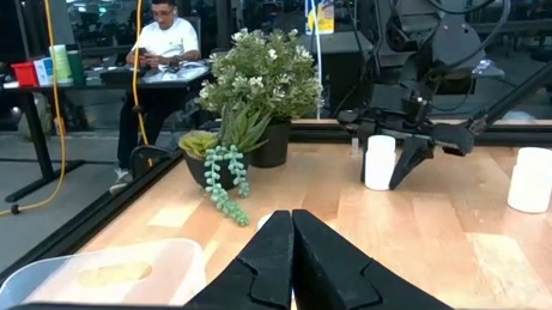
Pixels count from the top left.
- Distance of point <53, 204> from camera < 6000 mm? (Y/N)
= Y.
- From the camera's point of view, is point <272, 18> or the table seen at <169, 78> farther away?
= point <272, 18>
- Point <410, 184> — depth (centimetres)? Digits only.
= 57.3
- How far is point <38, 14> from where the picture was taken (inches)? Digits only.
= 134.9
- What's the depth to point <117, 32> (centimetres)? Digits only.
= 349.8
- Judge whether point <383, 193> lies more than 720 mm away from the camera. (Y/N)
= N.
